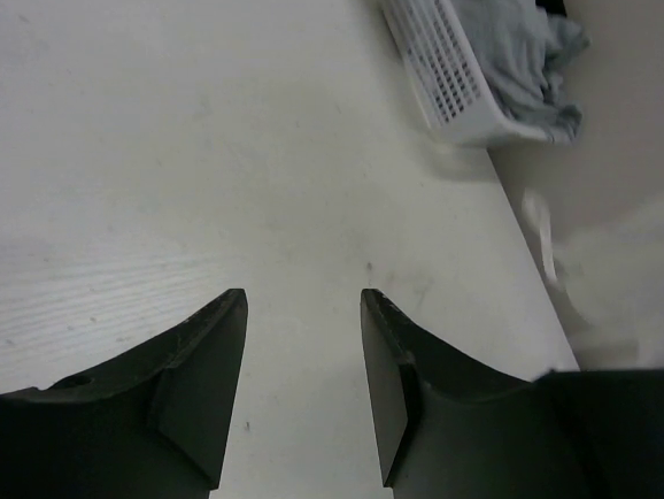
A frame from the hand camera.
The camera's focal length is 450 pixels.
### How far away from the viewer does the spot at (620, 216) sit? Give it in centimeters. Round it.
67

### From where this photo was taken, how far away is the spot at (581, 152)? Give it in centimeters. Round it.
69

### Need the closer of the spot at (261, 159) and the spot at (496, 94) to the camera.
spot at (261, 159)

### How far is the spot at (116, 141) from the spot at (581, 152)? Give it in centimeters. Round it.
66

